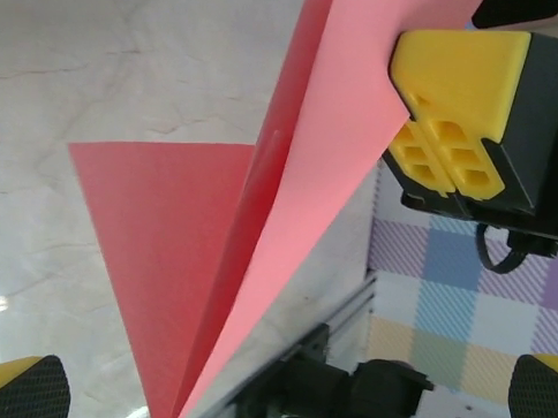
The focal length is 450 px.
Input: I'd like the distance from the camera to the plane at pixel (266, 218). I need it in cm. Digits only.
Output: 11.3
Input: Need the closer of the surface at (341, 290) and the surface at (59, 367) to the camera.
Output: surface at (59, 367)
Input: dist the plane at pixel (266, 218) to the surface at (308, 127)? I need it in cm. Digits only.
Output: 2.5
